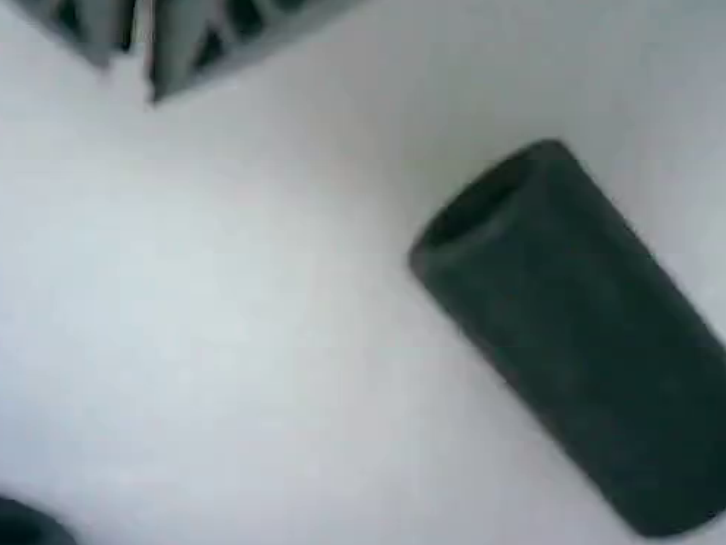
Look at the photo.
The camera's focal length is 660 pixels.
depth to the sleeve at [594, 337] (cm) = 6.2
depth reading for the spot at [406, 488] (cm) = 7.5
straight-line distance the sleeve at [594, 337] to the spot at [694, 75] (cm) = 3.1
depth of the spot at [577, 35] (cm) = 6.8
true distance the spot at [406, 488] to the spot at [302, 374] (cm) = 1.8
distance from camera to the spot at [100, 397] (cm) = 7.1
